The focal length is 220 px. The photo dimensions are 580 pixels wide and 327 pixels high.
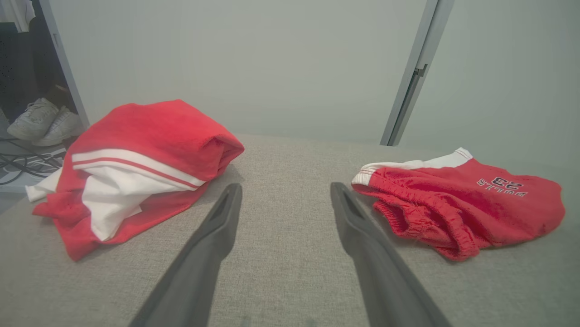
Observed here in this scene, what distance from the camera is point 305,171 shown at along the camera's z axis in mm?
324

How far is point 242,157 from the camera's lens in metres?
0.350

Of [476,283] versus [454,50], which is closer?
[476,283]

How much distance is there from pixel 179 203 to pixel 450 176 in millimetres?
326

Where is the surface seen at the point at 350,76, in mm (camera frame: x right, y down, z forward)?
(175, -281, 638)

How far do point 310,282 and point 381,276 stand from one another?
0.141 metres

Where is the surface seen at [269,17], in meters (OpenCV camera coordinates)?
(-0.051, -0.399, 0.556)

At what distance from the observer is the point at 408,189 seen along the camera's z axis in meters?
0.247

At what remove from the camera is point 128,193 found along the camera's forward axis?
0.641 ft

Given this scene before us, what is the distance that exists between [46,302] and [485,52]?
0.974m

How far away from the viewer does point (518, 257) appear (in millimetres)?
221

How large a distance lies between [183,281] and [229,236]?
26mm

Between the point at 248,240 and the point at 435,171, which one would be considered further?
the point at 435,171

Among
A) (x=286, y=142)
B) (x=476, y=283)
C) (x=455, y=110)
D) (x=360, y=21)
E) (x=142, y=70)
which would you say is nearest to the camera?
(x=476, y=283)

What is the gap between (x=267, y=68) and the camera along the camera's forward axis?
0.622 meters

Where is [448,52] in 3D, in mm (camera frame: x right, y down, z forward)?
(447, -345, 609)

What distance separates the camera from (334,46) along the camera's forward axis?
59.4 centimetres

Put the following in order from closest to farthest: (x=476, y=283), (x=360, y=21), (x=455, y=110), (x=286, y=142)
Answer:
(x=476, y=283) < (x=286, y=142) < (x=360, y=21) < (x=455, y=110)

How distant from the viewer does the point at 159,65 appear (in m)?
0.610

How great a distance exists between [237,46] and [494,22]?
694mm

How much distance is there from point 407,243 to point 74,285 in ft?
0.982

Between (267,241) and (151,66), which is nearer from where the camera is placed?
(267,241)

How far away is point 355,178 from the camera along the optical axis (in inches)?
10.64
